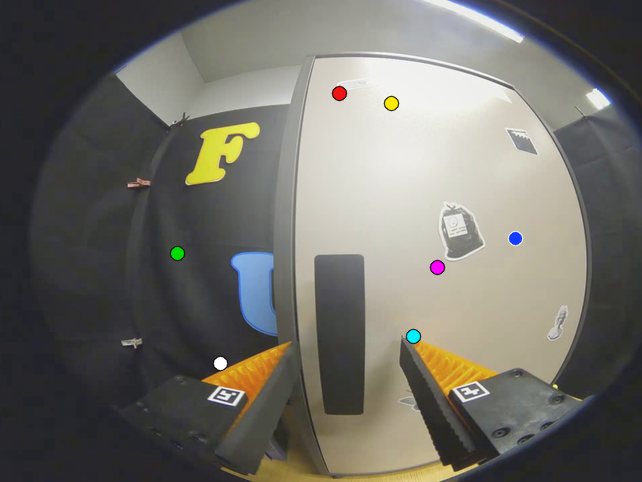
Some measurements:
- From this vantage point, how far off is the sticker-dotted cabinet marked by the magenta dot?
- About 0.142m.
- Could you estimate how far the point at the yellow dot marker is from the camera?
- About 0.169m.
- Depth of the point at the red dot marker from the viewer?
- About 0.179m.
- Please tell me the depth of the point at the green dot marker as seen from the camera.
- About 0.598m.
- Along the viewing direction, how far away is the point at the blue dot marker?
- About 0.132m.
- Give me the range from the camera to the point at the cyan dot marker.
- About 0.137m.
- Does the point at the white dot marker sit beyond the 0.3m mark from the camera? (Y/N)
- Y.
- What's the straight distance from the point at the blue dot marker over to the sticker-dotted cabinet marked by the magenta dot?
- About 0.088m.
